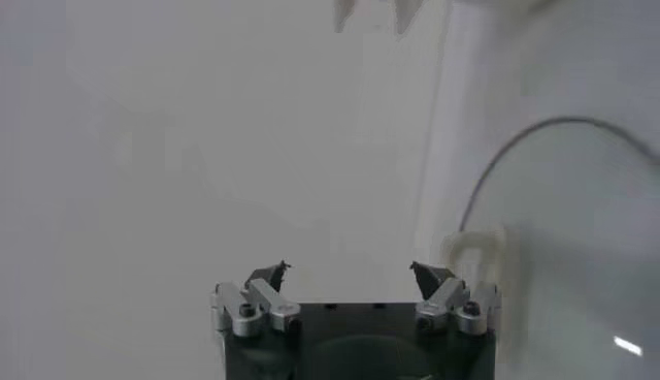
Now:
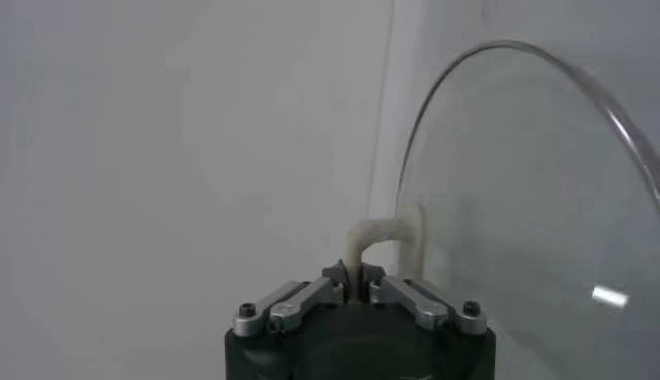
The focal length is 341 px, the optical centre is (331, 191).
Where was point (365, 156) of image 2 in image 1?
[407, 190]
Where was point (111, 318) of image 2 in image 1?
[191, 320]
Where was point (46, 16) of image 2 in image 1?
[161, 74]
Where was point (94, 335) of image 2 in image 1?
[176, 333]
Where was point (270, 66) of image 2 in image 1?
[330, 113]
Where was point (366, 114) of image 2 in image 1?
[409, 154]
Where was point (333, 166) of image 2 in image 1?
[380, 198]
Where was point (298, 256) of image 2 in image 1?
[348, 275]
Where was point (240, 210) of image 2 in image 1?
[301, 232]
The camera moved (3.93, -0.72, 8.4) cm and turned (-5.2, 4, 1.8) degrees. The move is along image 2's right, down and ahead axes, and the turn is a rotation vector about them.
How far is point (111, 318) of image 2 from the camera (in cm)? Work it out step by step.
Same point in image 1: (191, 320)
Lens distortion: small
Without the rotation = (191, 320) rotated by (5.2, -4, -1.8) degrees = (171, 294)
Shift in x = 171 - 111 = 60 px
Pixels from centre = 171 - 331 = -160 px
Depth = (focal length × move right - pixels from centre × move ahead) / shift = (341 × 3.93 - (-160) × 8.4) / 60 = (1340.13 - (-1344)) / 60 = 2684.13 / 60 = 44.7 cm
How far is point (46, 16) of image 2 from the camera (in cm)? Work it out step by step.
Same point in image 1: (161, 74)
Lens distortion: small
Without the rotation = (161, 74) rotated by (5.2, -4, -1.8) degrees = (119, 39)
Shift in x = 119 - 46 = 73 px
Pixels from centre = 119 - 331 = -212 px
Depth = (focal length × move right - pixels from centre × move ahead) / shift = (341 × 3.93 - (-212) × 8.4) / 73 = (1340.13 - (-1780.8)) / 73 = 3120.93 / 73 = 42.8 cm
